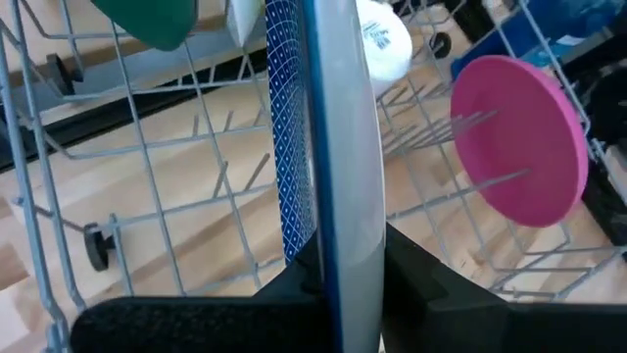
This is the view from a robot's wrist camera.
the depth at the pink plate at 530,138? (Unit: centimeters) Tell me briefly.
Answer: The z-distance from the camera to the pink plate at 530,138 is 32.0 centimeters.
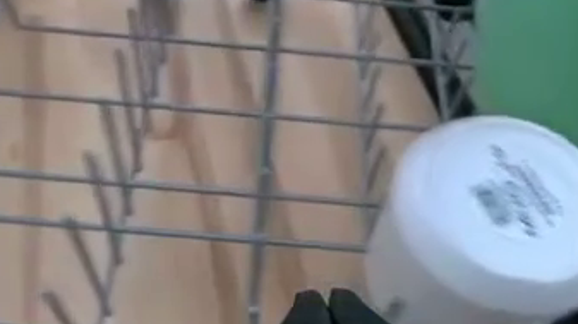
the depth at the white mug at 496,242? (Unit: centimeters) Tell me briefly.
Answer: The z-distance from the camera to the white mug at 496,242 is 23.6 centimeters.
